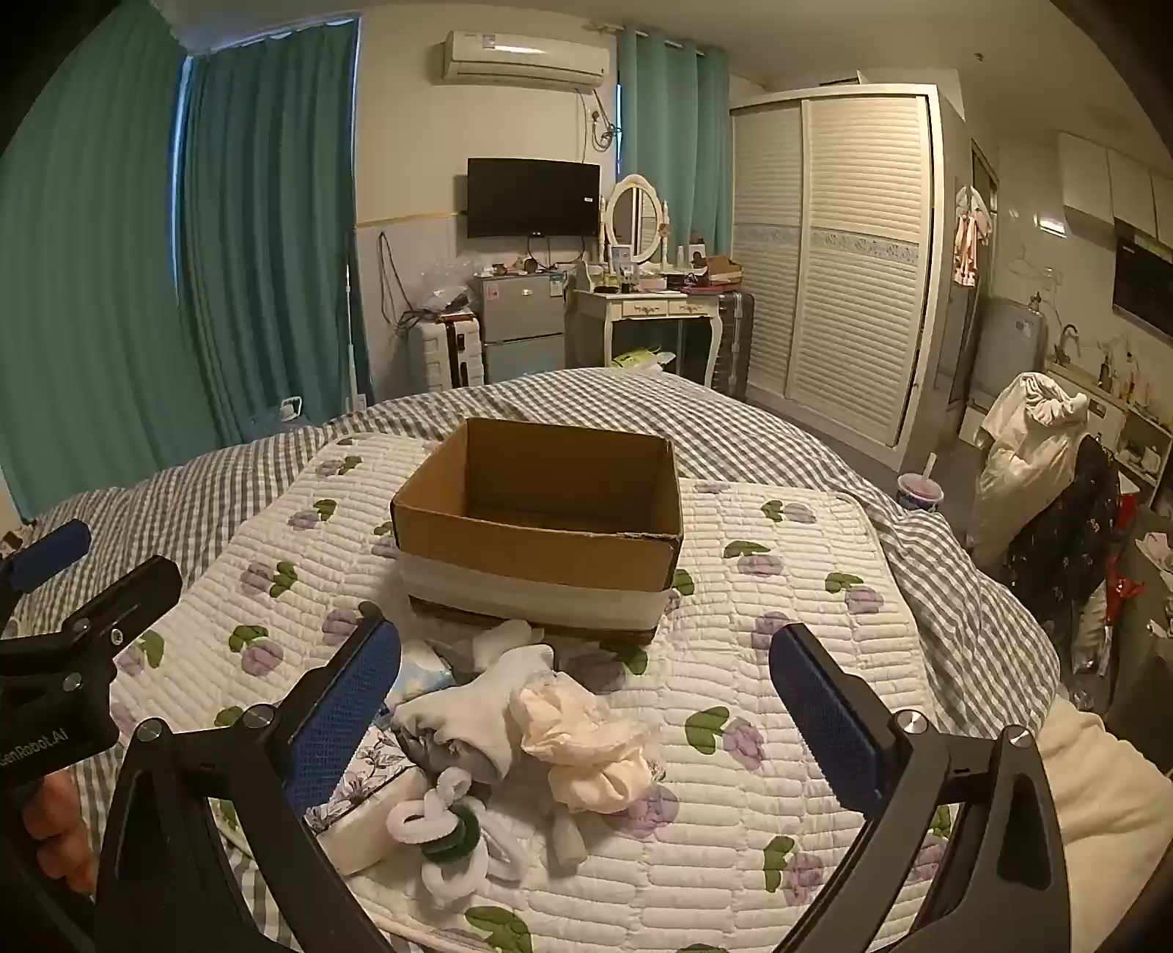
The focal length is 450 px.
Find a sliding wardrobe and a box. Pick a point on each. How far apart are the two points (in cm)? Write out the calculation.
Sliding wardrobe: pixel (849, 180), depth ≈ 162.6 cm
Box: pixel (486, 527), depth ≈ 30.8 cm
Offset in the image plane ≈ 218.3 cm
Depth offset = 162.6 - 30.8 = 131.8 cm
Total distance = √(offset in the image plane² + depth offset²) = √(218.3² + 131.8²) = 255.0 cm
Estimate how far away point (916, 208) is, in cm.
136.9
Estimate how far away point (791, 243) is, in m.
2.156
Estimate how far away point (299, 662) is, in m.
0.330
